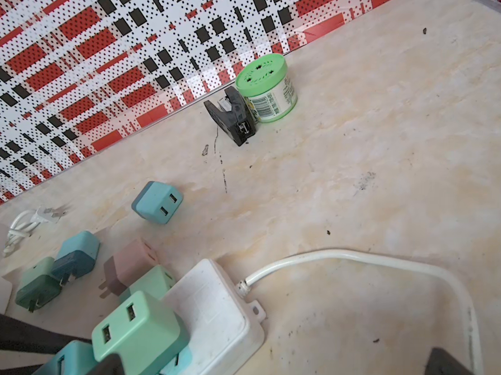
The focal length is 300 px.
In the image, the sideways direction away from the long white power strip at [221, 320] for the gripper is right.
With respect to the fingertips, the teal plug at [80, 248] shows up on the left side of the frame.
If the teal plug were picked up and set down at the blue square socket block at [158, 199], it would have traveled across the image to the right.
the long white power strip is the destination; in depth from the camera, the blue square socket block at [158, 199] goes closer
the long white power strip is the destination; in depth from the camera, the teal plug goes closer
